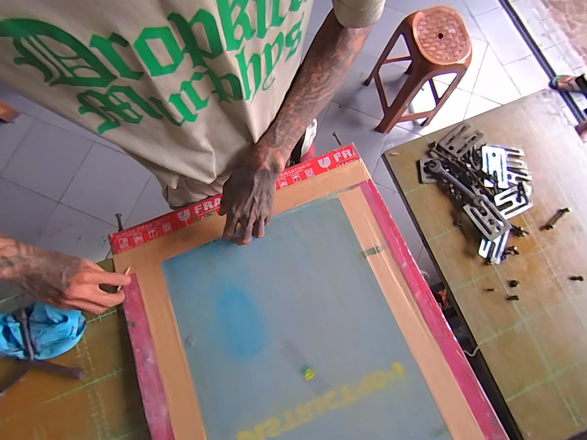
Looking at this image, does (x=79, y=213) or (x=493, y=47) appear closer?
(x=79, y=213)

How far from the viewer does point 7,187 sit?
1.353 m

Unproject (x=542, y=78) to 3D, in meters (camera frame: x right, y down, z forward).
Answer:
(1.469, -0.833, 1.482)

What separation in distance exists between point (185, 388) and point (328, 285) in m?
0.293

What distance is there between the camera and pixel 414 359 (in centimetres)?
42.0

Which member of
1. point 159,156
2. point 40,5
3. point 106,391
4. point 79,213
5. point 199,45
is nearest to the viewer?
point 40,5

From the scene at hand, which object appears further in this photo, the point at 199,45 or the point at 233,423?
the point at 233,423

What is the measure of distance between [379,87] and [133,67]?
4.920 feet

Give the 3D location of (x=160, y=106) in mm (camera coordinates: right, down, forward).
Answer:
(-130, -111, 246)

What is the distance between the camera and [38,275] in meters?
0.357

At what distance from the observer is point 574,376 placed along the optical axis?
1.417 feet

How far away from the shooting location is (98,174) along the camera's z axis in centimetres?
144.6

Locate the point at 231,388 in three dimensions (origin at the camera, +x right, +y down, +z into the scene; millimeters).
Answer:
(-99, 271, 404)

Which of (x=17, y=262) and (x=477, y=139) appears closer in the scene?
(x=17, y=262)

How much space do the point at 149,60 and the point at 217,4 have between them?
67mm

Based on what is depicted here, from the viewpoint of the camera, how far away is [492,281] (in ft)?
1.512

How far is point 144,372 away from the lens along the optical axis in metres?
0.416

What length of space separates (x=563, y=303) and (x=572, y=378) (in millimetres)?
124

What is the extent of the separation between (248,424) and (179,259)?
0.976 ft

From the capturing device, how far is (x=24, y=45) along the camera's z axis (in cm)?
17.1

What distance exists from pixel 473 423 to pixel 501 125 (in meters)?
0.559

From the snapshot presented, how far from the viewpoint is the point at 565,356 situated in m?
0.439

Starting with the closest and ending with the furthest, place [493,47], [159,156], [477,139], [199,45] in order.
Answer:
[199,45] → [159,156] → [477,139] → [493,47]
